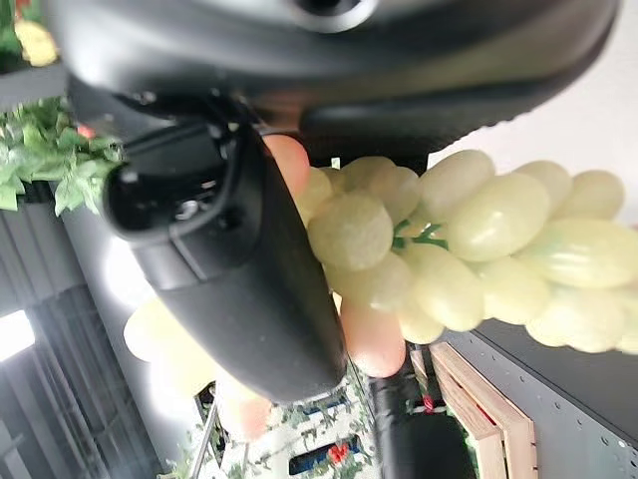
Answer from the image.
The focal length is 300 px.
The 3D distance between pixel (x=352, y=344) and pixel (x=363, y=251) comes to 1.2 inches.
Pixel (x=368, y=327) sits 3.5 inches from the camera.
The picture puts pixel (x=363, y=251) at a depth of 3.0 inches.
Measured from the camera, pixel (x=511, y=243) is 3.4 inches away.
